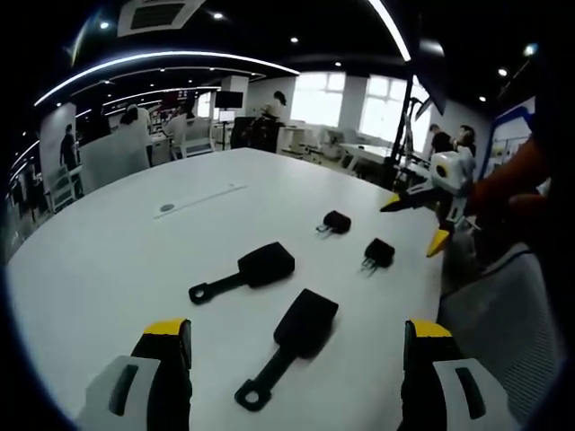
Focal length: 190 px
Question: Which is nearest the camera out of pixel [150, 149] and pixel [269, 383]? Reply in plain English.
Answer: Measured from the camera, the closer of pixel [150, 149] and pixel [269, 383] is pixel [269, 383].

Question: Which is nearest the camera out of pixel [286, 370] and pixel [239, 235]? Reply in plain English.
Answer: Measured from the camera, the closer of pixel [286, 370] and pixel [239, 235] is pixel [286, 370].

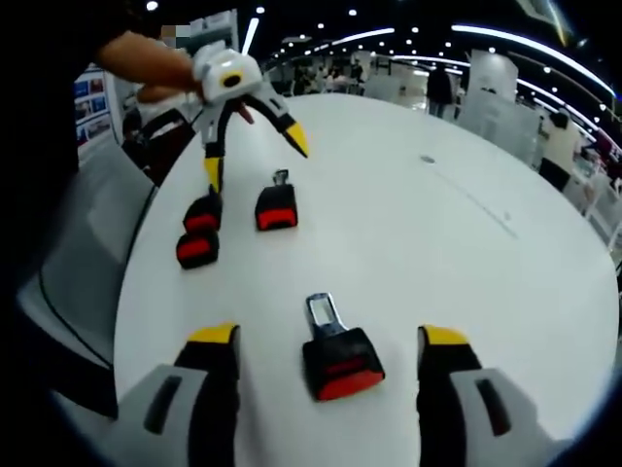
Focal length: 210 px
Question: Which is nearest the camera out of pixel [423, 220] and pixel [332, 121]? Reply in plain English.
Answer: Measured from the camera, the closer of pixel [423, 220] and pixel [332, 121] is pixel [423, 220].

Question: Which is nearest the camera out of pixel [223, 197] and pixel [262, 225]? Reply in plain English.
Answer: Measured from the camera, the closer of pixel [223, 197] and pixel [262, 225] is pixel [262, 225].

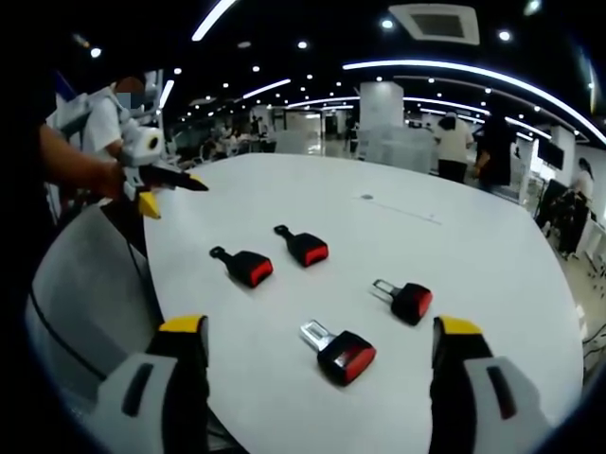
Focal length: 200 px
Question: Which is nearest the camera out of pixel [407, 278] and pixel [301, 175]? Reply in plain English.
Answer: Measured from the camera, the closer of pixel [407, 278] and pixel [301, 175] is pixel [407, 278].

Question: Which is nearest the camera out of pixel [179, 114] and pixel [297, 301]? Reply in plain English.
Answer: Measured from the camera, the closer of pixel [179, 114] and pixel [297, 301] is pixel [297, 301].

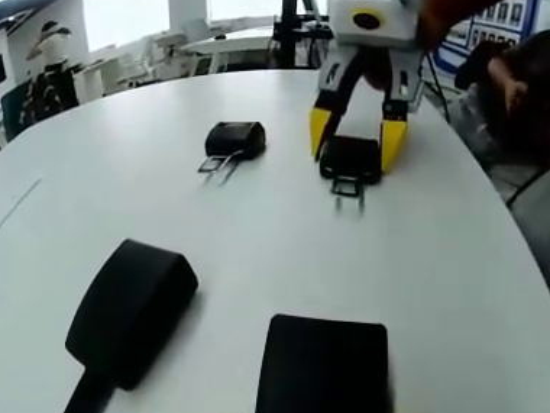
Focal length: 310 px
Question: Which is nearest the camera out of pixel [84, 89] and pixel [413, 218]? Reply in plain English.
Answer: Measured from the camera, the closer of pixel [84, 89] and pixel [413, 218] is pixel [413, 218].

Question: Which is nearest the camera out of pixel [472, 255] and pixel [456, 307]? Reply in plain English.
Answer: Measured from the camera, the closer of pixel [472, 255] and pixel [456, 307] is pixel [456, 307].

